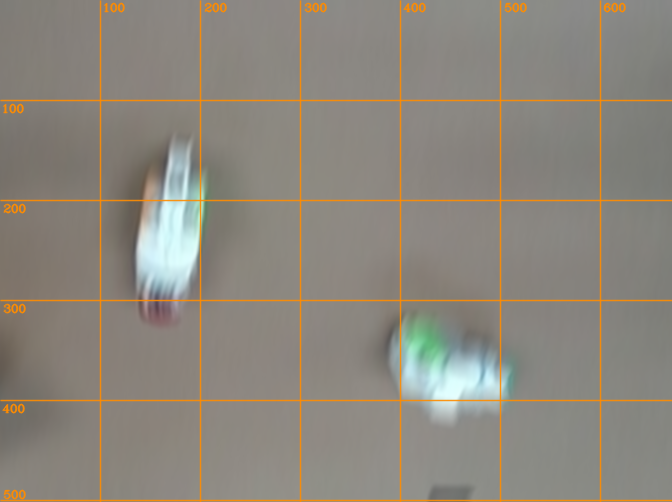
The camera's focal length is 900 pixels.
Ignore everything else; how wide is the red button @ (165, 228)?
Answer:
About 3.0cm
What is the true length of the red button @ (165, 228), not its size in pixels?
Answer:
About 8.4cm
